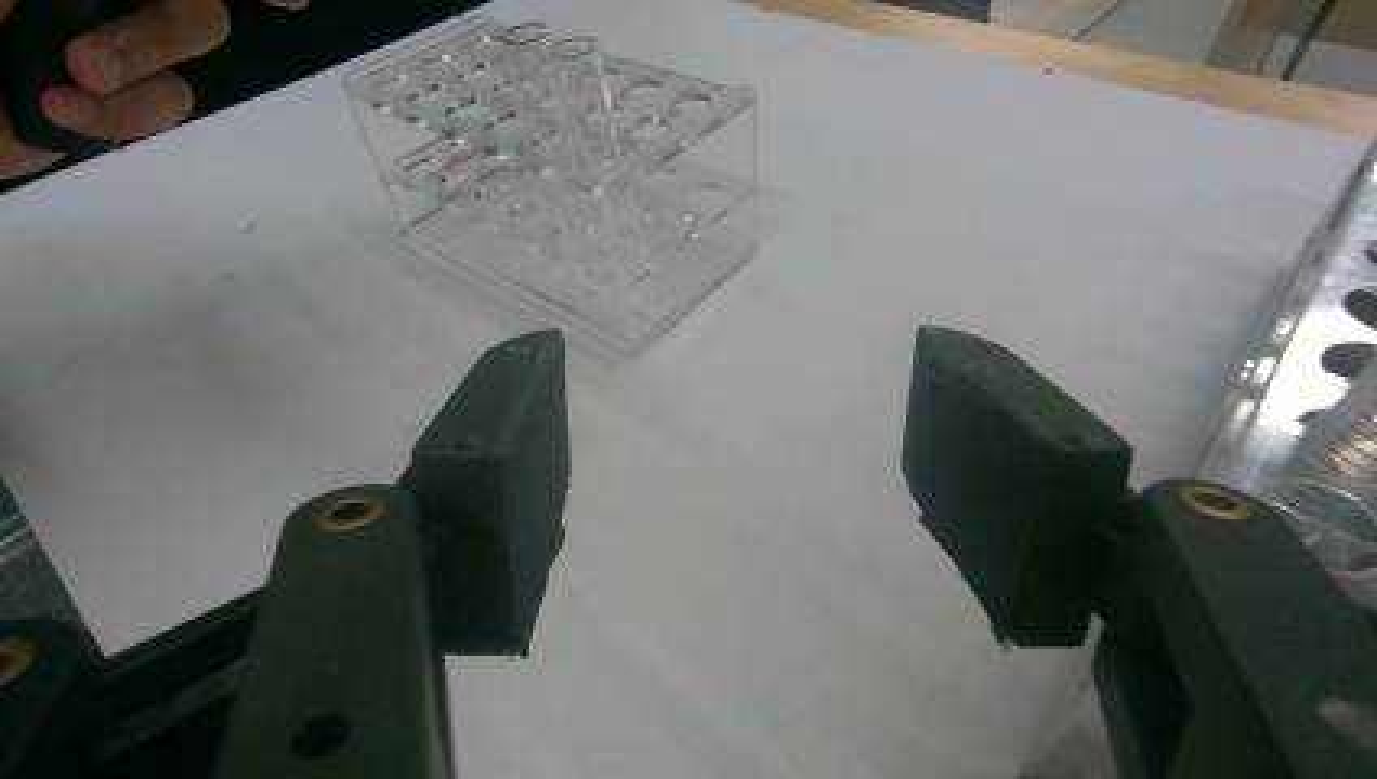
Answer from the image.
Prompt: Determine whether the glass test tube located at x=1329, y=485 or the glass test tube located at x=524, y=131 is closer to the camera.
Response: Pretty sure it's the glass test tube located at x=1329, y=485.

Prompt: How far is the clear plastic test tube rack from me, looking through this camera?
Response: Somewhere near 22.4 centimeters.

